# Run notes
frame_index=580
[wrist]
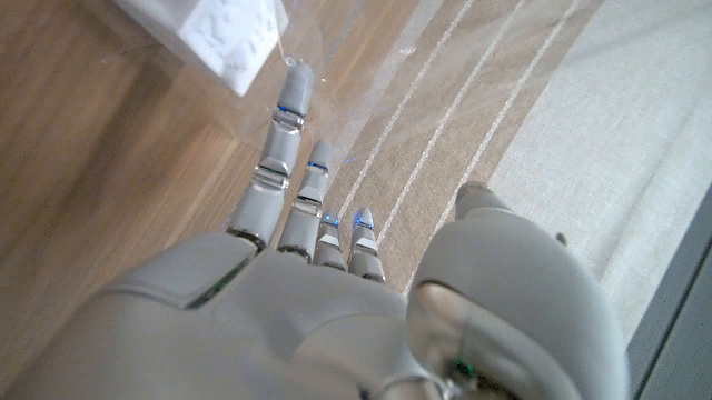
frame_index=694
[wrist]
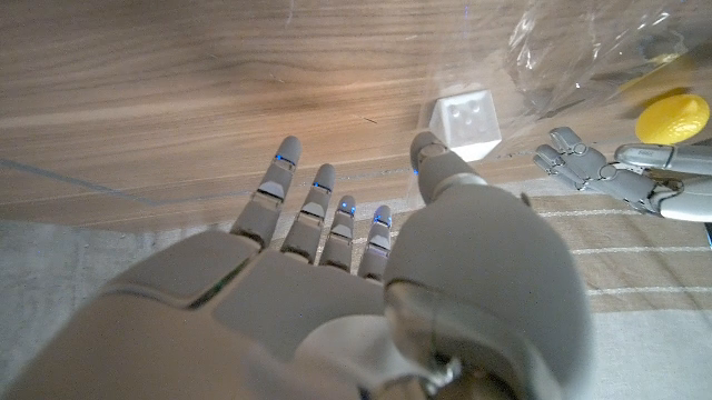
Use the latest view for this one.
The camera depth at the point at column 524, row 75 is twenty-four centimetres.
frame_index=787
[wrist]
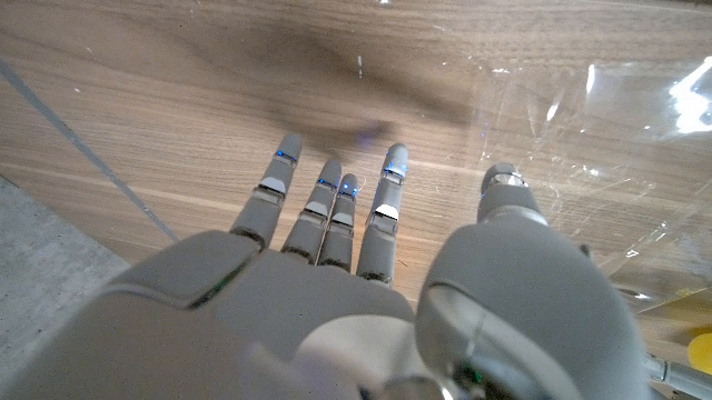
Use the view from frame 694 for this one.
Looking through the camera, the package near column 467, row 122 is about twenty-five centimetres away.
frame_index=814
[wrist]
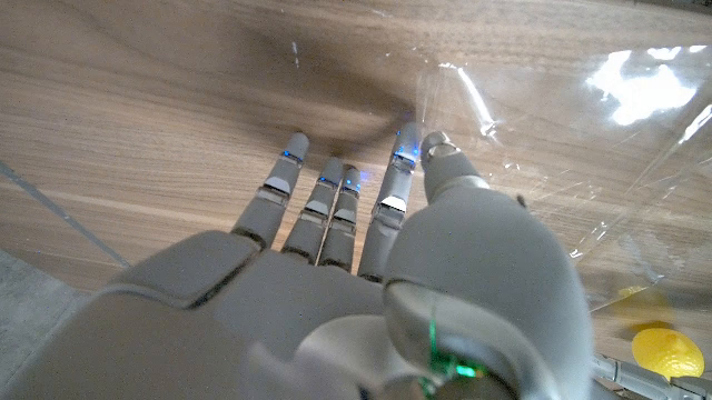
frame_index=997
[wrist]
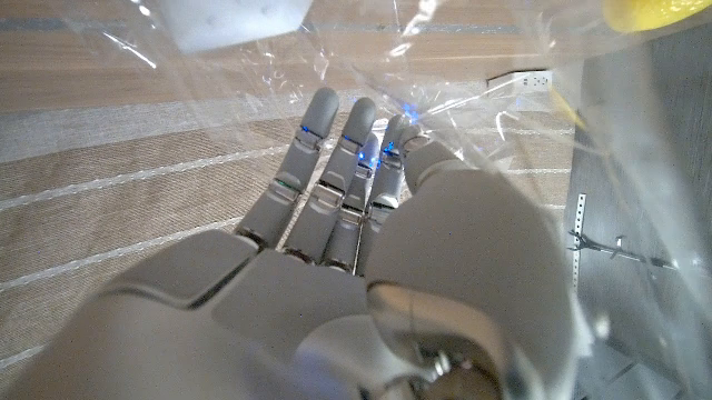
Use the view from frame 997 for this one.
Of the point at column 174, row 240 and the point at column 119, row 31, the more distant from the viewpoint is the point at column 174, row 240.
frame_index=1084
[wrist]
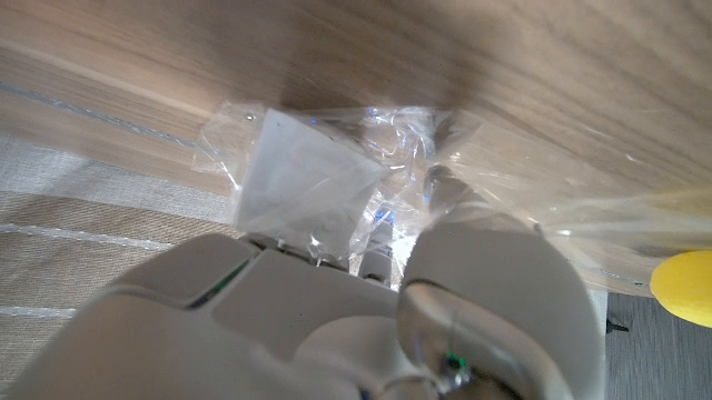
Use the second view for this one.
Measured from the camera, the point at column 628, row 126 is forty-two centimetres away.
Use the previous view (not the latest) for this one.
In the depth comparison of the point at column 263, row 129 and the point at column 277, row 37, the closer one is the point at column 277, row 37.
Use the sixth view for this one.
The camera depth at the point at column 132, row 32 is six centimetres.
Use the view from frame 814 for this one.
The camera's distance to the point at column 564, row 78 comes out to thirteen centimetres.
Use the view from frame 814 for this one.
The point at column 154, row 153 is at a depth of twenty-one centimetres.
